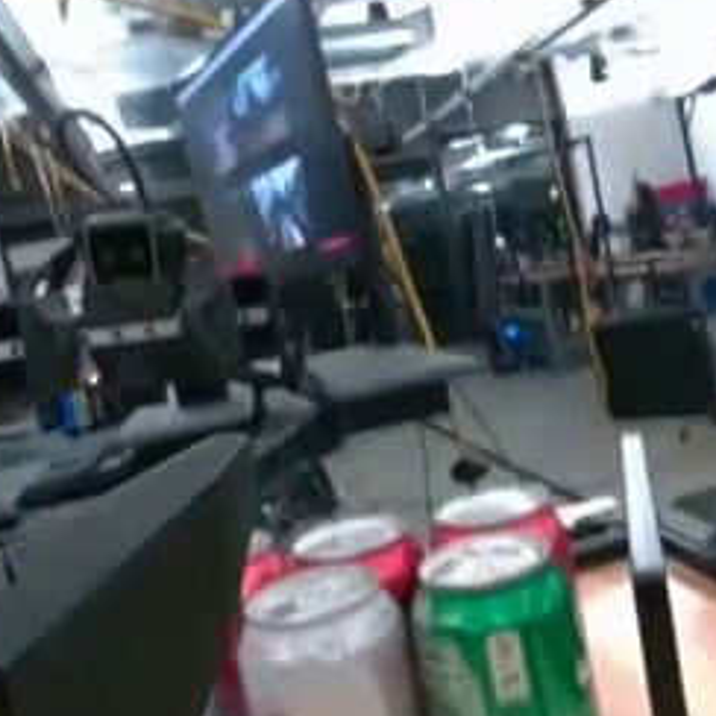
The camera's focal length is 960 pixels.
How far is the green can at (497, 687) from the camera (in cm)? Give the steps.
Real size ~ 6.1 cm
Endpoints: (427, 701), (588, 671)
Size in pixels = sqrt((588 - 427)**2 + (701 - 671)**2) = 164 px
Depth = focal length * real size / size in pixels = 960 * 6.1 / 164 = 35.7 cm
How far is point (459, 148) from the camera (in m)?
5.155
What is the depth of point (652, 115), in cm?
512.9
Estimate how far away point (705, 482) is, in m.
3.456
